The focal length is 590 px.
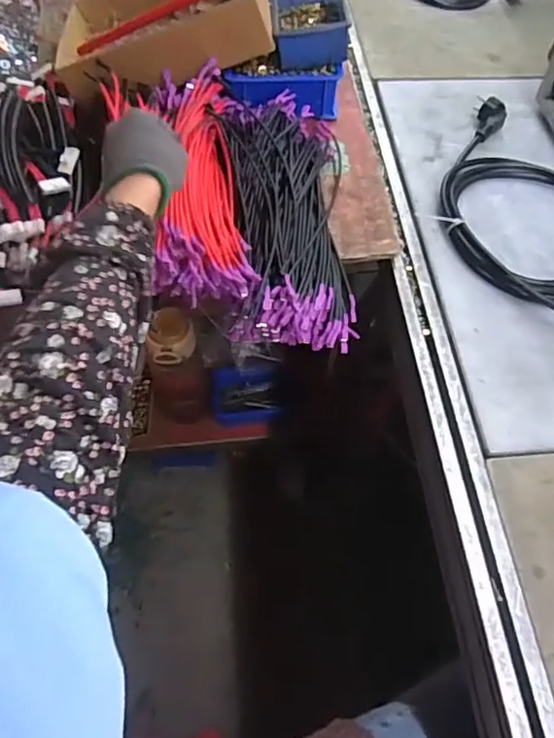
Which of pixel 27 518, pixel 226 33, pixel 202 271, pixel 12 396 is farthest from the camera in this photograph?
pixel 226 33

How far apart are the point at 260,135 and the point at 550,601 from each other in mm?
559

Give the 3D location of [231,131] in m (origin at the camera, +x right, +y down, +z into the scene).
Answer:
(-0.053, -0.283, 0.688)

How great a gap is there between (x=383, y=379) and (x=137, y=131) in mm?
702

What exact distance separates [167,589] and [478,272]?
3.471 feet

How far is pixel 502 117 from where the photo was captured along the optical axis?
30.99 inches

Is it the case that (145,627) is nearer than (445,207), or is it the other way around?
(445,207)

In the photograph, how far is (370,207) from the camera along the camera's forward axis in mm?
681

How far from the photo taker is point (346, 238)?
0.653 metres

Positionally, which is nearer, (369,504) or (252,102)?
(252,102)

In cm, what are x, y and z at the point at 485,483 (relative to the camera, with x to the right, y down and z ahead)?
(19.1, 10.4, 54.4)

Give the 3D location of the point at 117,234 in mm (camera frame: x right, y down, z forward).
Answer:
(-116, -99, 431)

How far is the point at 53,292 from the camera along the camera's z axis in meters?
0.391

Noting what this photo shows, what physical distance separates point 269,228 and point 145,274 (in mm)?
205

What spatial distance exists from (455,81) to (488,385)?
50.0 centimetres

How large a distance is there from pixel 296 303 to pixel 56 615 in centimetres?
38.5

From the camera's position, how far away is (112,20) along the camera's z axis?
816 millimetres

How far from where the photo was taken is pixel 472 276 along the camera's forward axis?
2.175 feet

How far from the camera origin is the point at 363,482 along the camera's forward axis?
1.139 meters

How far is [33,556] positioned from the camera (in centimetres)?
25.8

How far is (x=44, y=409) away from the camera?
0.345 meters

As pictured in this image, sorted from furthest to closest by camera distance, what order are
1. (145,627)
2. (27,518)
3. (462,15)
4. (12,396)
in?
(145,627), (462,15), (12,396), (27,518)

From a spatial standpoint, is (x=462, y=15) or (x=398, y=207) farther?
(x=462, y=15)
